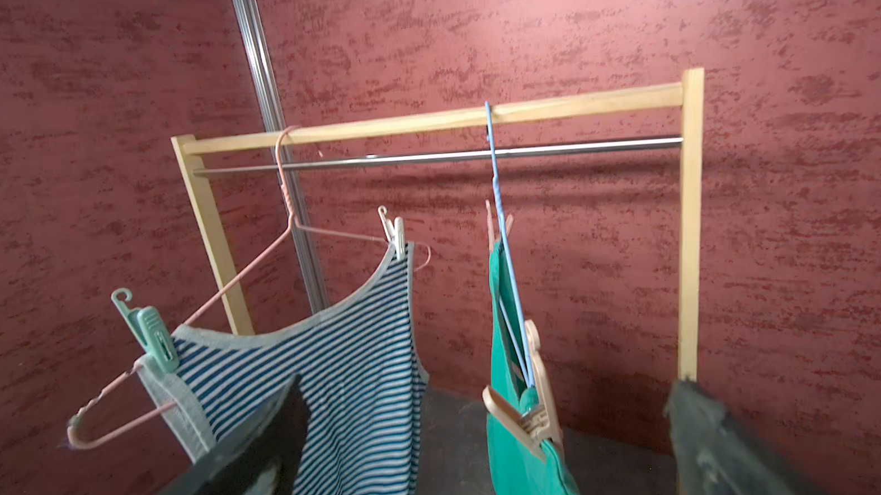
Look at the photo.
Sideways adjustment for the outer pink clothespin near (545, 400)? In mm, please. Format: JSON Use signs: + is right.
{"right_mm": 29}
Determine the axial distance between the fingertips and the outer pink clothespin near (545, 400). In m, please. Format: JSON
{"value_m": 0.063}
